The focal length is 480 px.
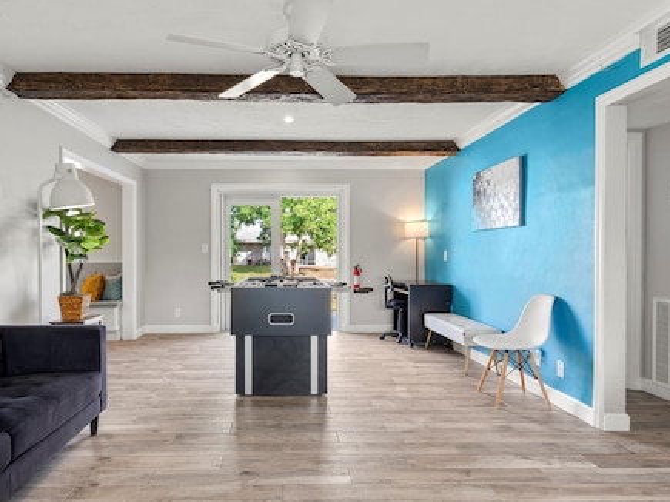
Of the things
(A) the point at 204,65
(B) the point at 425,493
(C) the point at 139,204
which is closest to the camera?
(B) the point at 425,493

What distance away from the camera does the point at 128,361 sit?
488 centimetres

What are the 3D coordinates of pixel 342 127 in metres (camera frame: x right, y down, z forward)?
(0.06, -1.30, 5.14)

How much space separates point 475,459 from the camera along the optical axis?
2.76 m

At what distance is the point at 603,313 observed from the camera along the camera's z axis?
338cm

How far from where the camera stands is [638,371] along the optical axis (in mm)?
4379

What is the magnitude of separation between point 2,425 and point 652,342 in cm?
467

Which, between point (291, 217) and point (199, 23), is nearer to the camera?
point (199, 23)

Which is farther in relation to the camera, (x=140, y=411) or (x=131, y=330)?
(x=131, y=330)

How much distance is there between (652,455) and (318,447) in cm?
190

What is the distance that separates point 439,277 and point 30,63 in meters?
5.07

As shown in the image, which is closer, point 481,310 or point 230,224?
point 481,310

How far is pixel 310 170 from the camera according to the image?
6.88 m

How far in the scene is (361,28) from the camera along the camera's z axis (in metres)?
2.84

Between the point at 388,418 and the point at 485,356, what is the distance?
2.09m

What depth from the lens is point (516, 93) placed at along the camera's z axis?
3786mm

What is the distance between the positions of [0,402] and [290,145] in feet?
13.8

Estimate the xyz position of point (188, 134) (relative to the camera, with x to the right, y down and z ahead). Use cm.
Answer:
(-164, -130, 526)

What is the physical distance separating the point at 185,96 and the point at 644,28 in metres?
2.88

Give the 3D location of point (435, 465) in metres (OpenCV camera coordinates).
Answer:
(0.53, 1.16, 2.66)

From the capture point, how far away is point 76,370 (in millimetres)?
2769

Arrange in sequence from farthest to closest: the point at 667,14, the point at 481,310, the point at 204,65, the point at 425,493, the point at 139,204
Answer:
the point at 139,204 > the point at 481,310 > the point at 204,65 > the point at 667,14 > the point at 425,493

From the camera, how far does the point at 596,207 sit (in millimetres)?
3408
